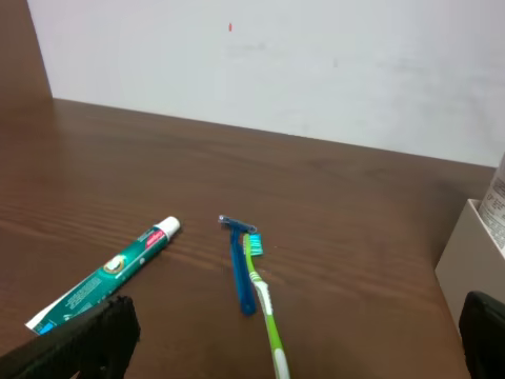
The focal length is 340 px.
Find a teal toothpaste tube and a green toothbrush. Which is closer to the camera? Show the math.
Teal toothpaste tube: pixel (100, 284), depth ≈ 28.2 cm
Green toothbrush: pixel (251, 238), depth ≈ 36.0 cm
Comparison: 28.2 < 36.0
Answer: teal toothpaste tube
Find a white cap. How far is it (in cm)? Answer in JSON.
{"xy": [169, 224], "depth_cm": 34.7}
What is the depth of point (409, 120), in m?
0.58
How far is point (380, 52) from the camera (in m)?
0.53
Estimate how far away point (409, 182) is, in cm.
52.0
